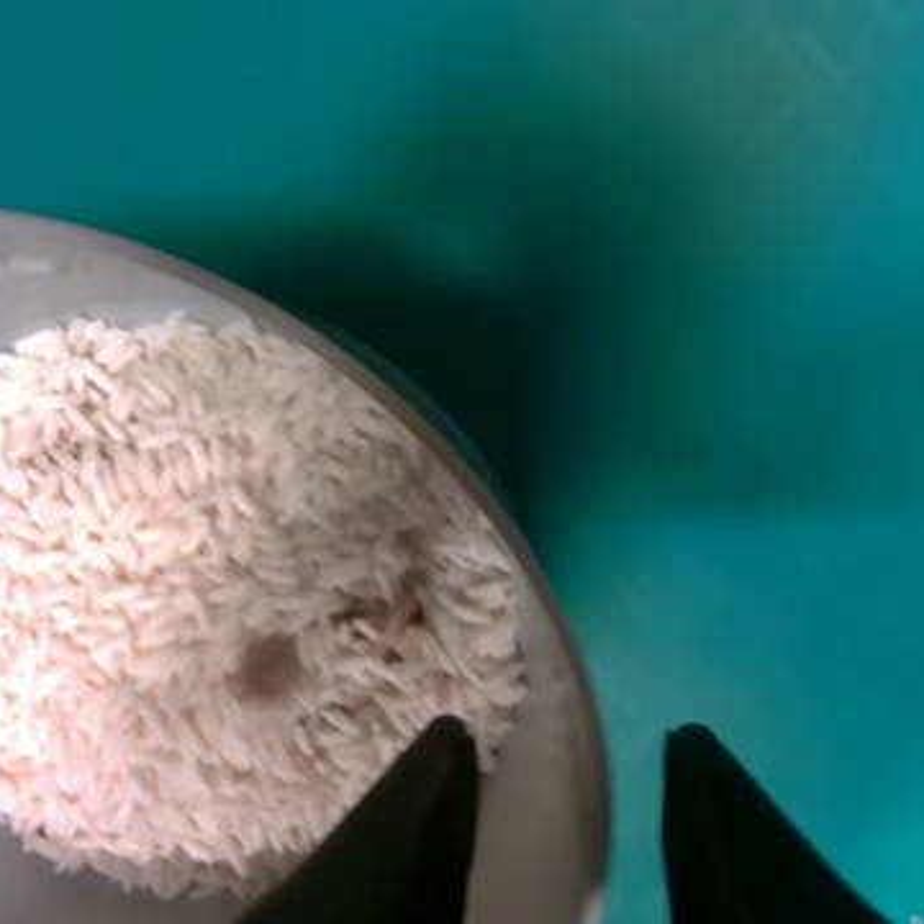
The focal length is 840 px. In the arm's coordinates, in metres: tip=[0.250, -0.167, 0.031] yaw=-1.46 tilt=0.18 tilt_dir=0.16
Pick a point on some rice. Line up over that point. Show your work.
Rice: at (201, 591)
Going straight down, the gripper lands at: (568, 653)
Gap right in the picture ≈ -0.051 m
Gap up in the picture ≈ 0.009 m
Picture right, in the arm's axes = (cos(yaw), sin(yaw)) = (cos(-1.46), sin(-1.46)) = (0.111, -0.994)
Picture up, in the arm's axes = (-sin(yaw), cos(yaw)) = (0.994, 0.111)
Move = gap right × picture right + gap up × picture up = -0.051 × (0.111, -0.994) + 0.009 × (0.994, 0.111) = (0.003, 0.052) m
Target = tip + move = (0.250, -0.167) + (0.003, 0.052) = (0.253, -0.115) m
Length of the move = √(0.003² + 0.052²) = 0.052 m
Lined up to begin with (within 0.02 m)? 0.052 ≥ 0.02, so no
